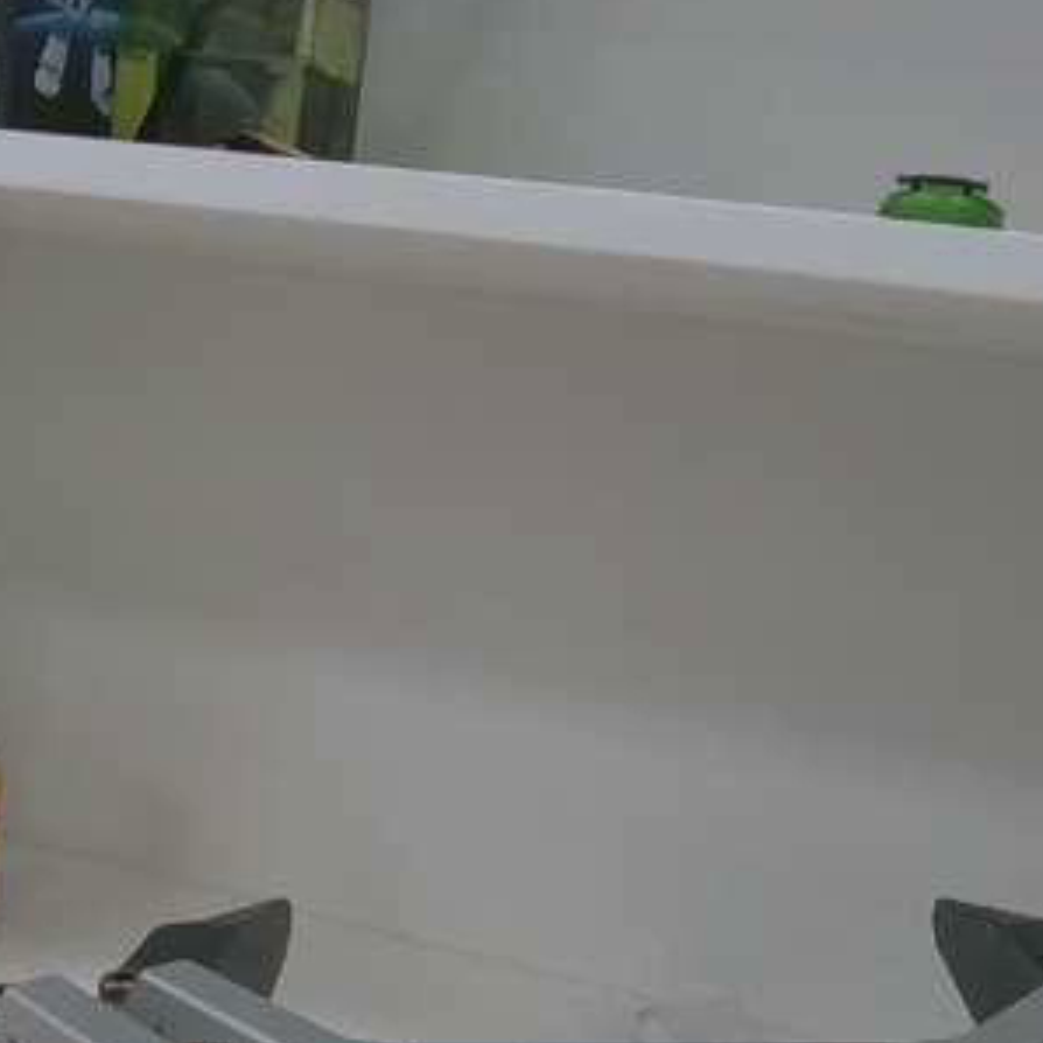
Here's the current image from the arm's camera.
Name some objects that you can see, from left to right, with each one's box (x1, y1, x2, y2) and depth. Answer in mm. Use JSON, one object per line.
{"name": "small green object", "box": [112, 35, 161, 140], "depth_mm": 550}
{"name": "small green object", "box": [878, 175, 1004, 231], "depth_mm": 424}

